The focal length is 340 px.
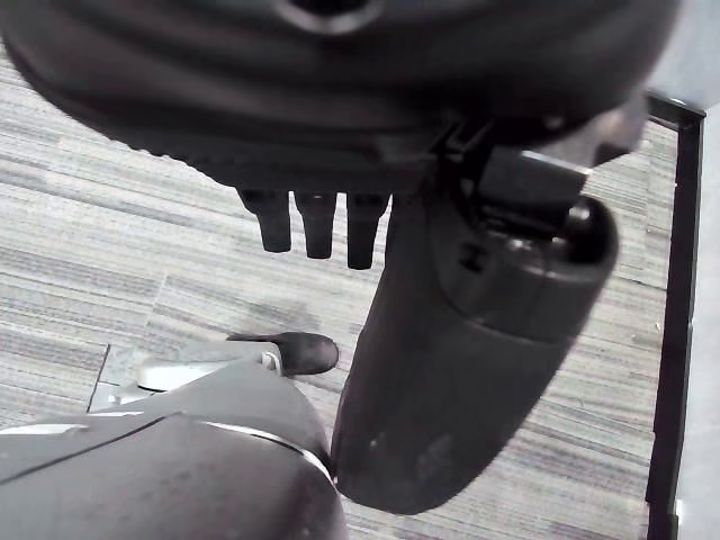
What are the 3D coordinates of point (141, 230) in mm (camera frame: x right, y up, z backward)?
(-385, 87, -587)

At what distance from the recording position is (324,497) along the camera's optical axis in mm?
151

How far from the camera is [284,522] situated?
12.4 centimetres

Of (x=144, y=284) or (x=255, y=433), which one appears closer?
(x=255, y=433)

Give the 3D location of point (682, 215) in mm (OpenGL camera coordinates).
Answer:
(712, 143, -743)

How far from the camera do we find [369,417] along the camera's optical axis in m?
0.097

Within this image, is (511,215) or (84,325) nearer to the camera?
(511,215)

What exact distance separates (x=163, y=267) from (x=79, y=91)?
0.618m

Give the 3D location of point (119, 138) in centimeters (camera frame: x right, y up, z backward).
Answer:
(-4.0, 2.3, -5.5)

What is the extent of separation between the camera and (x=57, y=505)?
109 millimetres

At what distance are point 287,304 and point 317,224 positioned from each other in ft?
1.597

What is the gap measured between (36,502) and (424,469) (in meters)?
0.131

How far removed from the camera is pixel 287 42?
39 mm

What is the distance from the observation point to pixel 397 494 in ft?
0.401

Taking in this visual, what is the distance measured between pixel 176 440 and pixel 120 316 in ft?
1.700

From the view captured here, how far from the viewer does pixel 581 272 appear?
0.162 ft

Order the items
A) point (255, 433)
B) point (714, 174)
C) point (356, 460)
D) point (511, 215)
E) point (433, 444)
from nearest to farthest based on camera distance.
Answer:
point (511, 215), point (433, 444), point (356, 460), point (255, 433), point (714, 174)

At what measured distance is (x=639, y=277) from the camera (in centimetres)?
71.5

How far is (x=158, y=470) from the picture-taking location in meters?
0.132

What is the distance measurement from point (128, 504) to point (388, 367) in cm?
10.6

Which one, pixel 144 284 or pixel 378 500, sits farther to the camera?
pixel 144 284

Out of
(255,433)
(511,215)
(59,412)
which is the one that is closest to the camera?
(511,215)

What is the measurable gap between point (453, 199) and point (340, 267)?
576 millimetres
